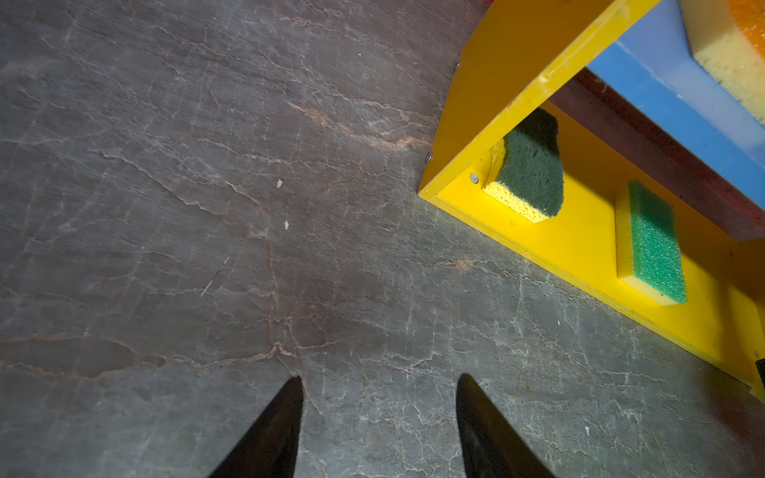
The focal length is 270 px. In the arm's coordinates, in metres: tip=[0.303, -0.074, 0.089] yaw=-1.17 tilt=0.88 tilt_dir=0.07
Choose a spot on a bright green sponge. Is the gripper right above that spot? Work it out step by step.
Bright green sponge: at (649, 261)
Spot straight below the gripper: (328, 371)
Gap right in the image ≈ 0.309 m
Gap up in the image ≈ 0.084 m
Image right, in the arm's axes = (cos(yaw), sin(yaw)) = (cos(-1.17), sin(-1.17)) = (0.390, -0.921)
Image up, in the arm's axes = (-sin(yaw), cos(yaw)) = (0.921, 0.390)
Move = gap right × image right + gap up × image up = 0.309 × (0.390, -0.921) + 0.084 × (0.921, 0.390) = (0.198, -0.252) m
Goal = tip + move = (0.303, -0.074) + (0.198, -0.252) = (0.501, -0.326) m
Distance to move = √(0.198² + (-0.252)²) = 0.320 m
Lined up (within 0.02 m)? 0.320 ≥ 0.02, so no
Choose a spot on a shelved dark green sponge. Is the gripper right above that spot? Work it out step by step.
Shelved dark green sponge: at (524, 183)
Spot straight below the gripper: (328, 371)
Gap right in the image ≈ 0.153 m
Gap up in the image ≈ 0.134 m
Image right, in the arm's axes = (cos(yaw), sin(yaw)) = (cos(-1.17), sin(-1.17)) = (0.390, -0.921)
Image up, in the arm's axes = (-sin(yaw), cos(yaw)) = (0.921, 0.390)
Move = gap right × image right + gap up × image up = 0.153 × (0.390, -0.921) + 0.134 × (0.921, 0.390) = (0.183, -0.089) m
Goal = tip + move = (0.303, -0.074) + (0.183, -0.089) = (0.486, -0.163) m
Distance to move = √(0.183² + (-0.089)²) = 0.203 m
Lined up (within 0.02 m)? 0.203 ≥ 0.02, so no
